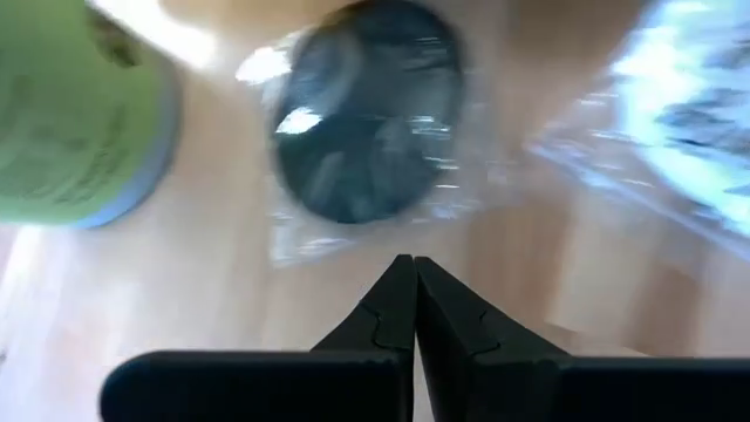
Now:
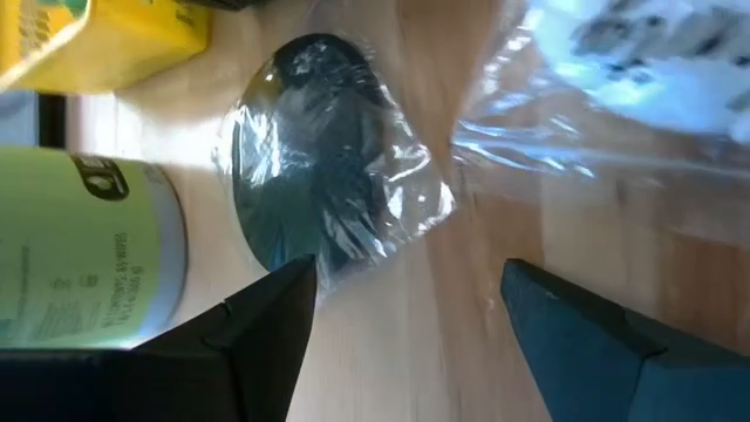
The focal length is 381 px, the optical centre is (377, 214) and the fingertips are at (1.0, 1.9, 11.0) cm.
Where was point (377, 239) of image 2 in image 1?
[430, 202]
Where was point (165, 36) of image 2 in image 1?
out of view
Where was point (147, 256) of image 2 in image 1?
[136, 140]
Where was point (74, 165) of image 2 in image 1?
[84, 8]
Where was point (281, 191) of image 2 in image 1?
[334, 128]
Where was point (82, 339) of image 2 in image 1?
[24, 205]
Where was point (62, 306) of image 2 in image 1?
[33, 160]
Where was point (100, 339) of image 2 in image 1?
[39, 212]
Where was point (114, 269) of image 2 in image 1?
[102, 141]
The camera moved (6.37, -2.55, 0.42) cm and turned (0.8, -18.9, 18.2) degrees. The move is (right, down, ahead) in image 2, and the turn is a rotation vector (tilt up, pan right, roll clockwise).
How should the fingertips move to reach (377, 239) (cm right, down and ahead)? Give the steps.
In image 1: (430, 202)
Lens distortion: small
Without the rotation = (430, 202) rotated by (-0.8, 18.9, -18.2) degrees = (561, 167)
Shift in x = 561 - 377 = 184 px
Pixels from centre = 561 - 377 = 184 px
Depth = (focal length · move right - pixels from centre · move ahead) / shift = (381 · 6.37 - 184 · 0.42) / 184 = (2426.97 - 77.28) / 184 = 2349.69 / 184 = 12.8 cm
Right of the camera = (x - centre x) · depth / focal length = (377 - 377) · 12.8 / 381 = 0.0 cm
Down from the camera = (y - centre y) · depth / focal length = (239 - 214) · 12.8 / 381 = 0.8 cm
From the fingertips = (right, down, depth) - fingertips = (0.0, 0.8, 12.8) - (1.0, 1.9, 11.0) = (-1.0, -1.1, 1.8) cm
If I closed now, would that point be between the fingertips? no
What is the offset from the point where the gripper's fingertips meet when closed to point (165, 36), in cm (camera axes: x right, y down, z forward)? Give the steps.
In image 1: out of view, so can't triangulate
Depth by eye ≈ 17.8 cm
Right of the camera = (x - centre x) · depth / focal length = (165 - 377) · 17.8 / 381 = -9.9 cm
Down from the camera = (y - centre y) · depth / focal length = (36 - 214) · 17.8 / 381 = -8.3 cm
From the fingertips = (right, down, depth) - fingertips = (-9.9, -8.3, 17.8) - (1.0, 1.9, 11.0) = (-10.9, -10.2, 6.8) cm
If I closed now, would that point be between the fingertips? no
